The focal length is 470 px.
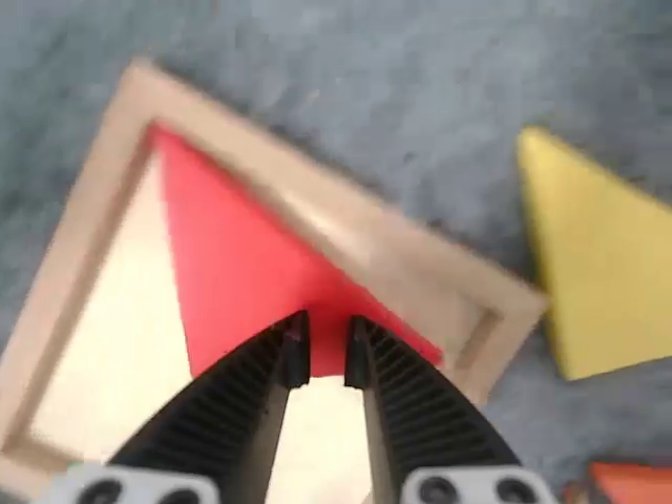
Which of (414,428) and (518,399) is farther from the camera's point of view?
(518,399)

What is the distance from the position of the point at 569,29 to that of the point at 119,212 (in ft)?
0.385

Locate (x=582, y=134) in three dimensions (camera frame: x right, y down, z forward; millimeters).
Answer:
(58, -29, 118)

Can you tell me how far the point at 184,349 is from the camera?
13.0 cm

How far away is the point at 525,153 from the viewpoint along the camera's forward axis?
11.5cm

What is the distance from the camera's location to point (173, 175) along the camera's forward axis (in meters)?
0.113

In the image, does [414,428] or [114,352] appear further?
[114,352]

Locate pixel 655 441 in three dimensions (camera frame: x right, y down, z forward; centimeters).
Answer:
(9.2, 5.6, 14.1)

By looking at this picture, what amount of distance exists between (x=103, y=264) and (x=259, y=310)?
42mm

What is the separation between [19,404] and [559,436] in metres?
0.155

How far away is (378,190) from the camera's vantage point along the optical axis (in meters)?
0.121

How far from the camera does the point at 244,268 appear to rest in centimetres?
12.1

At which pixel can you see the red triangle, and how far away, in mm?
(236, 279), 122 mm

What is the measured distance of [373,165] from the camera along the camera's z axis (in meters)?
0.120

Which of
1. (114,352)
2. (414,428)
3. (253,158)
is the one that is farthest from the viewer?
(114,352)

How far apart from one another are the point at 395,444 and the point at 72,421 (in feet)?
0.338

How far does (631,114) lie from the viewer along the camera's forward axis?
117mm

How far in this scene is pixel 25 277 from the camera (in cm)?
12.7
